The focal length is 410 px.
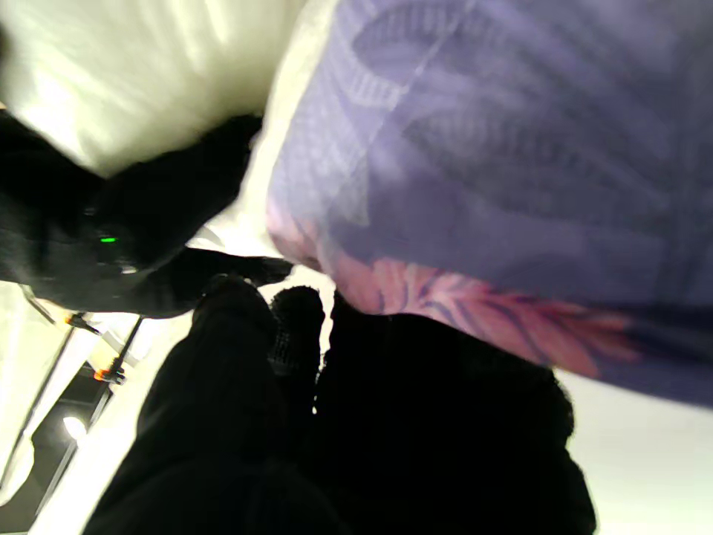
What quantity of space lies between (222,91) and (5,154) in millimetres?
65

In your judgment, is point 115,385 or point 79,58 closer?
point 79,58

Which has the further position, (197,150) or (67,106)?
(197,150)

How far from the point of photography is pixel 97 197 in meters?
0.111

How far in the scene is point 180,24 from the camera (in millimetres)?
98

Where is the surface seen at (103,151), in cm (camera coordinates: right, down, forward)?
(-7.1, -3.2, 11.0)

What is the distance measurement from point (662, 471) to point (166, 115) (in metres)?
0.447

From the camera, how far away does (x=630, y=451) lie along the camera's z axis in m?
0.365

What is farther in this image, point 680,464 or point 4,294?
point 4,294

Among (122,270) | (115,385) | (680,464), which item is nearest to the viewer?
(122,270)

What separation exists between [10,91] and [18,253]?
0.046 meters

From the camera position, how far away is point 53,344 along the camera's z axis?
1.221 meters

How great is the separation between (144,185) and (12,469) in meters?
1.511

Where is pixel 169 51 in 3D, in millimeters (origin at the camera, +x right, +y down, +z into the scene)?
(-46, -53, 99)

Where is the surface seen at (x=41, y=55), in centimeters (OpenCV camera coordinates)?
(-7.4, -5.0, 9.2)

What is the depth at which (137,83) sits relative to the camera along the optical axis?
0.101 metres

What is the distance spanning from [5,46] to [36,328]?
1.617 m

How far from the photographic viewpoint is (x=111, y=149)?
110 millimetres

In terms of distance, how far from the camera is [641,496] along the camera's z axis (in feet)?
1.148

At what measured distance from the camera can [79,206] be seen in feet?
0.369

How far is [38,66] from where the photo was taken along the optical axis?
9.3cm

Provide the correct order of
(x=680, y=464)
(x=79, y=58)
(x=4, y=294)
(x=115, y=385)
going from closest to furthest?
(x=79, y=58) → (x=680, y=464) → (x=115, y=385) → (x=4, y=294)
